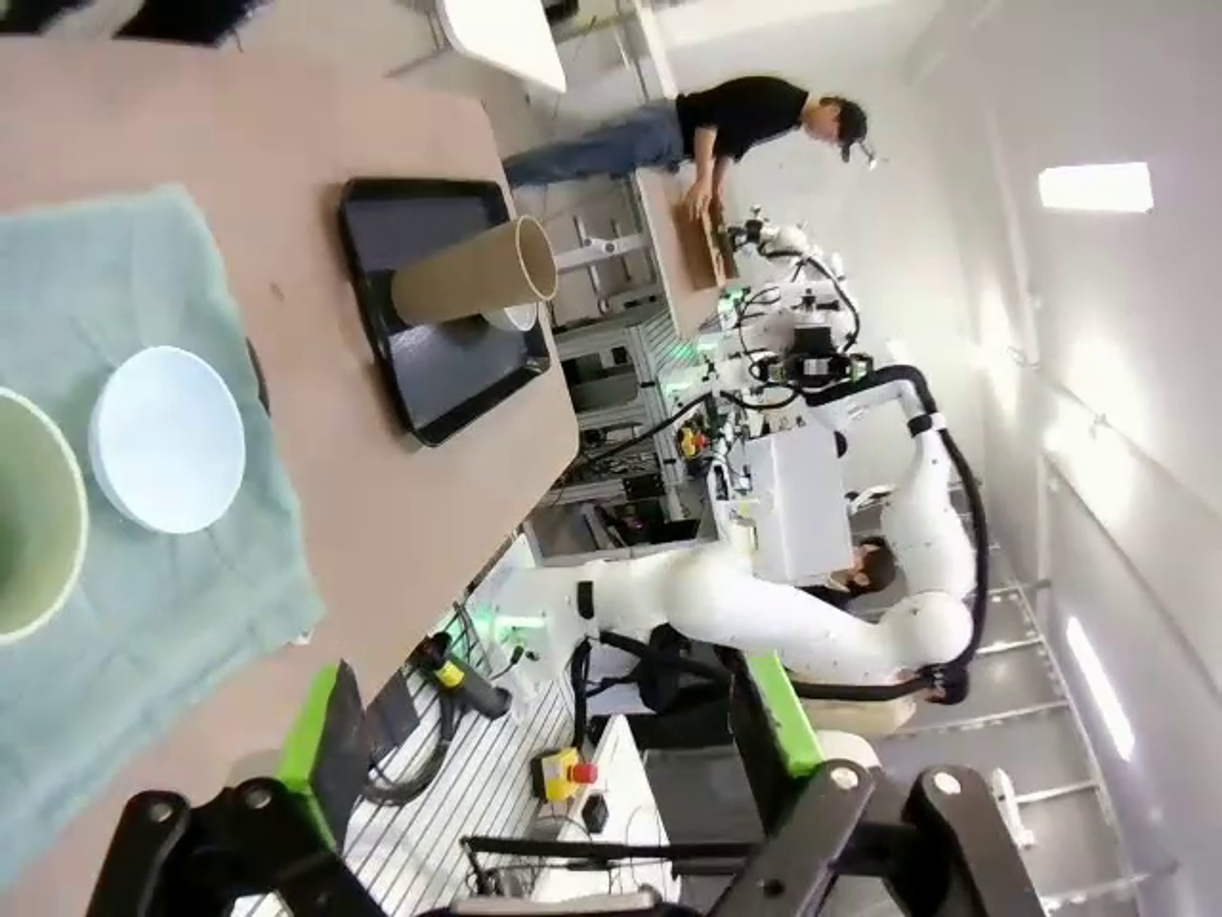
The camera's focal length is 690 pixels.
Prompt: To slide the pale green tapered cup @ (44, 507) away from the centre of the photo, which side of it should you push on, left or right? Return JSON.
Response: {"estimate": "right"}

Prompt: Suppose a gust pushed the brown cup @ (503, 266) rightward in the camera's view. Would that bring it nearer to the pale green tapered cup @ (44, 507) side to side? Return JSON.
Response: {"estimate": "no"}

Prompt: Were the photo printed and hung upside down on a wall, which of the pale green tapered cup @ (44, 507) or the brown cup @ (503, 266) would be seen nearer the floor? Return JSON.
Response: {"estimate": "the brown cup"}

